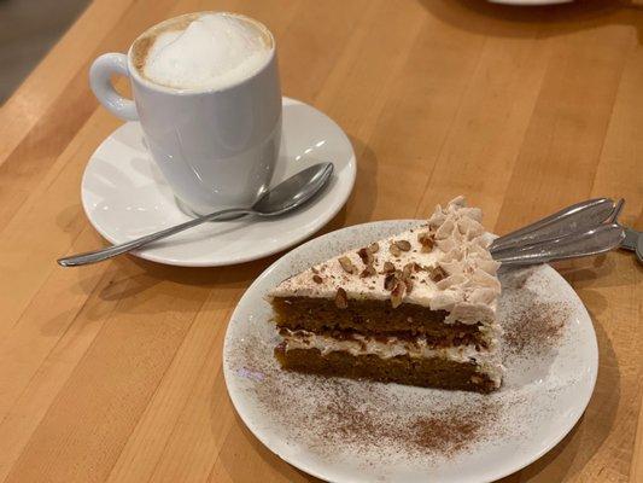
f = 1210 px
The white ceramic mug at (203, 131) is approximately 10 centimetres in width.
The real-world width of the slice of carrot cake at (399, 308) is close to 7 centimetres.
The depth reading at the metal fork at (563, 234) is 63 centimetres.
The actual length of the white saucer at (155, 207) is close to 15 centimetres.
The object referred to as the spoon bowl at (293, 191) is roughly 5 centimetres long.
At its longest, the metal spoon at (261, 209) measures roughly 16 centimetres.
